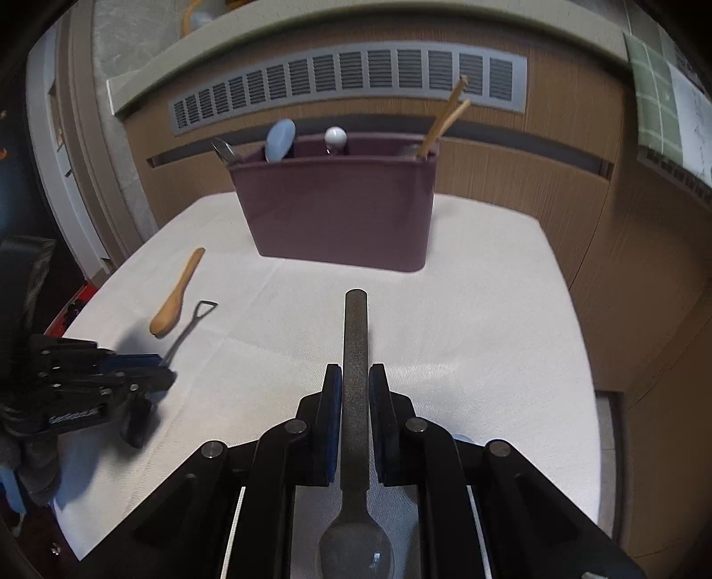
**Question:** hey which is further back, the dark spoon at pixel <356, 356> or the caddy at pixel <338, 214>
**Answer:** The caddy.

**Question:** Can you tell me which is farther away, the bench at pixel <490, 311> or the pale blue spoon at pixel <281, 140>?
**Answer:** The pale blue spoon.

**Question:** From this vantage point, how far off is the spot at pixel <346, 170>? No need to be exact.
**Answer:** 19cm.

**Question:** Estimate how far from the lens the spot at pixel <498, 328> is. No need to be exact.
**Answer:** 19cm.

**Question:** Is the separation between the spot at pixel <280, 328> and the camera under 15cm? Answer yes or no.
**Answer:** No.

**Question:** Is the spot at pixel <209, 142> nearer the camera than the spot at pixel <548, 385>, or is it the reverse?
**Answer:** The spot at pixel <548, 385>.

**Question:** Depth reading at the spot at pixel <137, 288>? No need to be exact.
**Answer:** 27cm.

